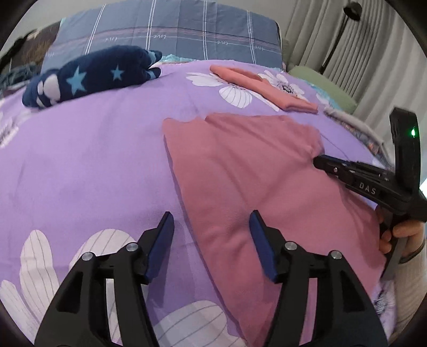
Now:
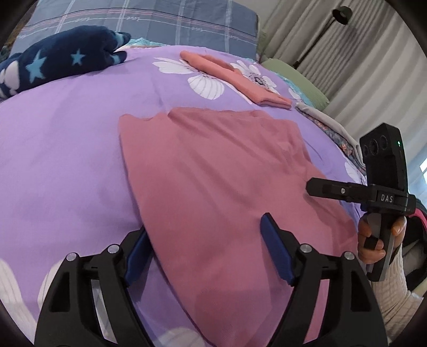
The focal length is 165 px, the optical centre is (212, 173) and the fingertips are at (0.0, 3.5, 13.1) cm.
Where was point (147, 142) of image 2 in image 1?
[188, 139]
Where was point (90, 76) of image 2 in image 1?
[131, 89]
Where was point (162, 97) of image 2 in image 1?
[197, 106]
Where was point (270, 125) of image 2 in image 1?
[295, 127]
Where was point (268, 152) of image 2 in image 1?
[292, 149]
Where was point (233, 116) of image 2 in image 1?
[262, 120]
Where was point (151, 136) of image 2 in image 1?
[191, 135]
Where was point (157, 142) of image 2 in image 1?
[196, 140]
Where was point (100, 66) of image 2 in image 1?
[138, 81]
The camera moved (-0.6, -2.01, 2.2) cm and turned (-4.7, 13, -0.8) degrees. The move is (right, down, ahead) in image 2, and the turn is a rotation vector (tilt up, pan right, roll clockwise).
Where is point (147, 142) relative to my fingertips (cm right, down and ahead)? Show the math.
Match in image 1: (188, 139)
Lens distortion: too large to triangulate
Depth by eye: about 12.4 cm
Right of the camera: about -5.2 cm
Down from the camera: about -2.5 cm
Offset = (right, down, depth) - fingertips = (-5.2, -2.5, 12.4) - (0.0, 3.5, 13.1) = (-5.2, -6.0, -0.7) cm
Between the fingers? no
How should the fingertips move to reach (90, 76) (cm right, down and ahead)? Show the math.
Match in image 1: (131, 89)
Lens distortion: too large to triangulate
Depth by eye: about 15.2 cm
Right of the camera: about -16.9 cm
Down from the camera: about -13.5 cm
Offset = (right, down, depth) - fingertips = (-16.9, -13.5, 15.2) - (0.0, 3.5, 13.1) = (-16.9, -17.0, 2.1) cm
Between the fingers? no
